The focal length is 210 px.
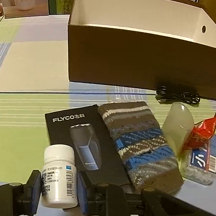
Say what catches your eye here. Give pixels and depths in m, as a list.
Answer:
- white pill bottle (59, 176): 0.130 m

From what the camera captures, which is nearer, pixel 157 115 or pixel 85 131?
pixel 85 131

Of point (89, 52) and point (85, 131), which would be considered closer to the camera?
point (85, 131)

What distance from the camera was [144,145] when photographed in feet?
0.85

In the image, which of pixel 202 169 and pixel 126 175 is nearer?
pixel 126 175

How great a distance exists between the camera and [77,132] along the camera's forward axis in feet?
0.89

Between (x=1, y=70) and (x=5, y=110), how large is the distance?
0.11m

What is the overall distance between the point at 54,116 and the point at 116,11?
1.233ft

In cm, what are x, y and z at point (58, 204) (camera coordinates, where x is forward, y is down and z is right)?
(12.0, 6.0, -2.9)

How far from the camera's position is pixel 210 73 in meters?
0.37

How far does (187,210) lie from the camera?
0.256 ft

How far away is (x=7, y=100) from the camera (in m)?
0.35

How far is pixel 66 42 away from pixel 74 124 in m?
0.28

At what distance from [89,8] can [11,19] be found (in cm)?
23.3

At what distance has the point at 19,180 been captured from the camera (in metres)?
0.26

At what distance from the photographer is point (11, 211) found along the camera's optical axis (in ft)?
0.22

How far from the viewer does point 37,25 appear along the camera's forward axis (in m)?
0.53

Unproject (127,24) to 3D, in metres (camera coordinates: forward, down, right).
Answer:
(0.556, -0.230, 0.062)
